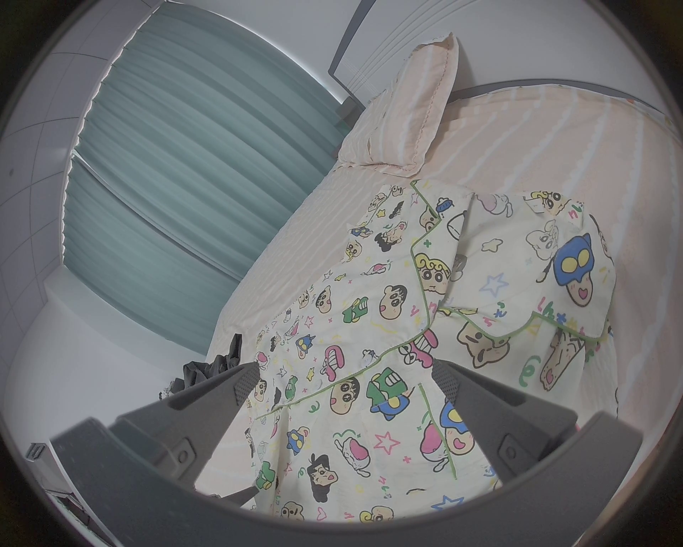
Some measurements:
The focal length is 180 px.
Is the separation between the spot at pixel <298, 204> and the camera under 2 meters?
Yes
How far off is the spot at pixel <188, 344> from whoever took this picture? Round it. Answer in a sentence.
In camera coordinates, the spot at pixel <188, 344> has a depth of 2.0 meters.
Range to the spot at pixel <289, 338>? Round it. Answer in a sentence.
Seen from the camera, the spot at pixel <289, 338> lies at a depth of 0.4 meters.
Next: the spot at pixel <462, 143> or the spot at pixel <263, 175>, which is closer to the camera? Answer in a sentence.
Between the spot at pixel <462, 143> and the spot at pixel <263, 175>, the one that comes first in depth is the spot at pixel <462, 143>.
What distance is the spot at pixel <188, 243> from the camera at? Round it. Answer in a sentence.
The photo places the spot at pixel <188, 243> at a depth of 1.3 meters.
